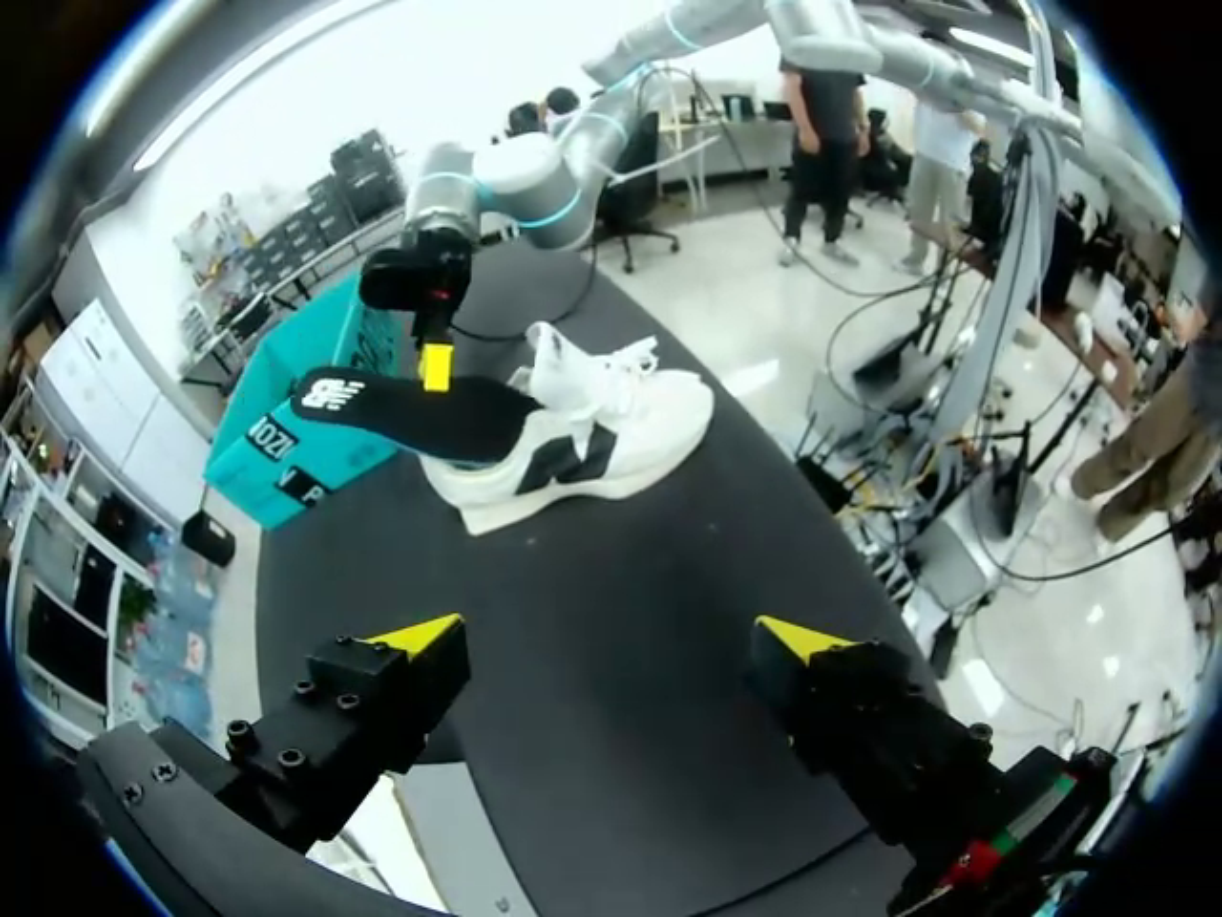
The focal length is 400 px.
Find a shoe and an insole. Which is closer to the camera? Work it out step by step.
Shoe: pixel (617, 421), depth ≈ 36.3 cm
Insole: pixel (468, 425), depth ≈ 32.8 cm
Depths: 32.8 < 36.3
Closer to the camera: insole
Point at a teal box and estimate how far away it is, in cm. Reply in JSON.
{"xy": [273, 463], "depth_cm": 39.0}
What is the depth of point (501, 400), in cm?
34.6
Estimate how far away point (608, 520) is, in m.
0.383
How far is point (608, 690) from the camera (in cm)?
29.1
